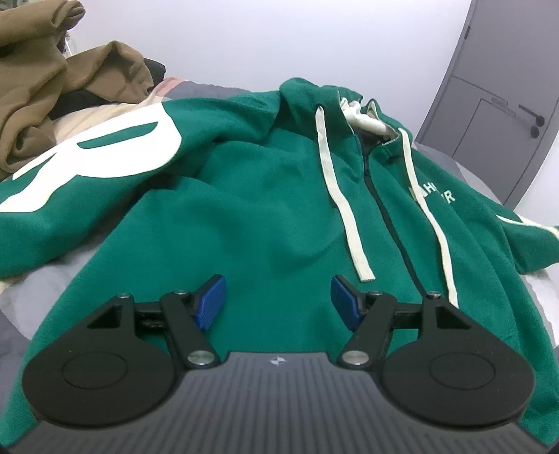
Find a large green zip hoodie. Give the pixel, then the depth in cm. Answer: [266, 196], 26 centimetres
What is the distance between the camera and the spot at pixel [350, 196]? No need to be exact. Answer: 32 centimetres
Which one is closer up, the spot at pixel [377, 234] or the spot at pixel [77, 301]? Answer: the spot at pixel [77, 301]
